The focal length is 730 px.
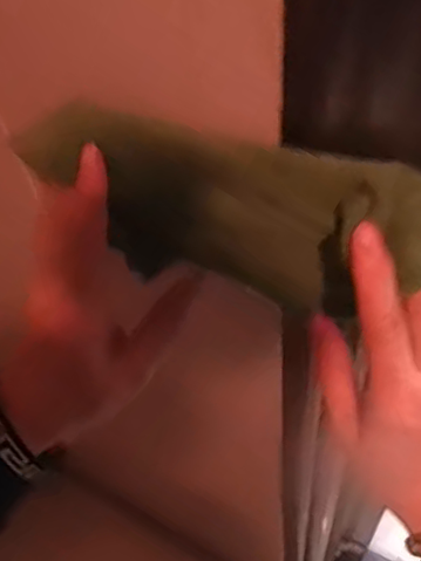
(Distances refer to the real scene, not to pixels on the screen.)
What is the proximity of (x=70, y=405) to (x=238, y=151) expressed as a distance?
0.513 ft

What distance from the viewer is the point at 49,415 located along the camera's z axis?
370 mm

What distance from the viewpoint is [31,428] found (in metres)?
0.37

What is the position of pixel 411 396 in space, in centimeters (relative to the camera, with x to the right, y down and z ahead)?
(8.5, 4.9, 30.1)

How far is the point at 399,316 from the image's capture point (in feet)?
0.97

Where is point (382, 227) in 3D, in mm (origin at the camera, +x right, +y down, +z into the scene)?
(69, -21, 287)

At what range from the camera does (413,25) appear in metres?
0.25

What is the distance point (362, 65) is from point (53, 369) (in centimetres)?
20.0

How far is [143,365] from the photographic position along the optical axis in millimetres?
379

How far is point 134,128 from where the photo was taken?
31.1cm

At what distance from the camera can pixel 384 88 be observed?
27.3cm

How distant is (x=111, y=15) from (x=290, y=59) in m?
0.12

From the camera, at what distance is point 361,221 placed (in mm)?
288

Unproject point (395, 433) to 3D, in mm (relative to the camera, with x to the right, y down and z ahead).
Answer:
(79, 66, 304)

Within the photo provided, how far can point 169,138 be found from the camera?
31.2 centimetres

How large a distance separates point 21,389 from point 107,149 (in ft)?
0.41

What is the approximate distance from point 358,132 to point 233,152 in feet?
0.17
